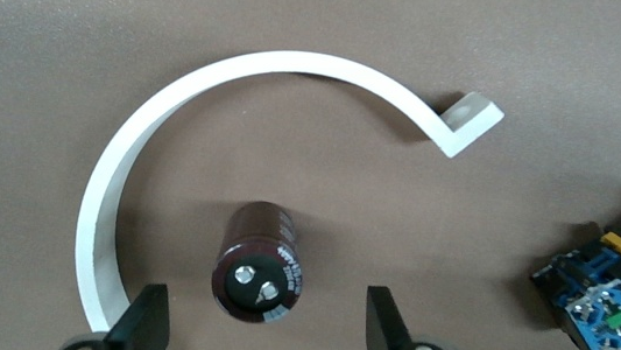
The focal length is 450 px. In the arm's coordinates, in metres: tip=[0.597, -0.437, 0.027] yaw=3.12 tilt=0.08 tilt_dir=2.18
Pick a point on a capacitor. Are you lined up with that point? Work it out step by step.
Capacitor: at (259, 263)
Where the gripper would land: (267, 280)
Offset right in the picture ≈ -0.002 m
Offset up in the picture ≈ 0.028 m
Picture right, in the arm's axes = (cos(yaw), sin(yaw)) = (cos(3.12), sin(3.12)) = (-1.000, 0.022)
Picture up, in the arm's axes = (-sin(yaw), cos(yaw)) = (-0.022, -1.000)
Move = offset right * picture right + offset up * picture up = -0.002 * (-1.000, 0.022) + 0.028 * (-0.022, -1.000) = (0.001, -0.028) m
New position = tip + move = (0.597, -0.437) + (0.001, -0.028) = (0.598, -0.465) m
Distance to move = sqrt(0.001^2 + (-0.028)^2) = 0.028 m
Lined up (within 0.02 m)? 0.028 >= 0.02, so no
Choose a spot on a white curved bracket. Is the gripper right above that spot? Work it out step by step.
White curved bracket: at (157, 109)
Where the gripper would land: (267, 280)
Offset right in the picture ≈ -0.037 m
Offset up in the picture ≈ 0.078 m
Picture right, in the arm's axes = (cos(yaw), sin(yaw)) = (cos(3.12), sin(3.12)) = (-1.000, 0.022)
Picture up, in the arm's axes = (-sin(yaw), cos(yaw)) = (-0.022, -1.000)
Move = offset right * picture right + offset up * picture up = -0.037 * (-1.000, 0.022) + 0.078 * (-0.022, -1.000) = (0.035, -0.079) m
New position = tip + move = (0.597, -0.437) + (0.035, -0.079) = (0.632, -0.516) m
Distance to move = sqrt(0.035^2 + (-0.079)^2) = 0.086 m
Lined up (within 0.02 m)? 0.086 >= 0.02, so no
